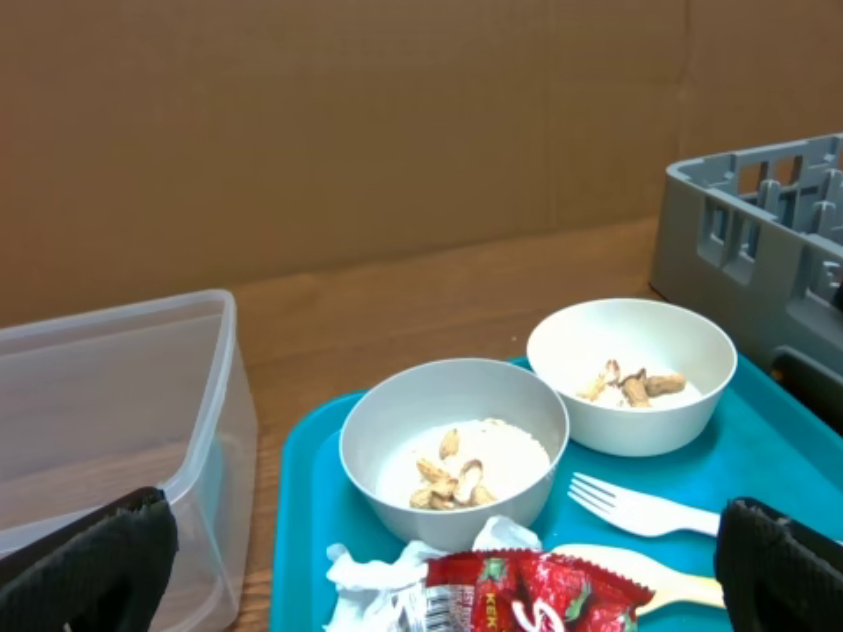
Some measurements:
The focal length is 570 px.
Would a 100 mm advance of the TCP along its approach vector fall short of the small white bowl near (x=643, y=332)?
Yes.

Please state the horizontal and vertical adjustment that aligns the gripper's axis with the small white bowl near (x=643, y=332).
The alignment correction needed for the small white bowl near (x=643, y=332) in gripper coordinates is 0.137 m to the right and 0.113 m down.

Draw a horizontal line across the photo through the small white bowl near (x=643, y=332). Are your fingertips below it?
Yes.

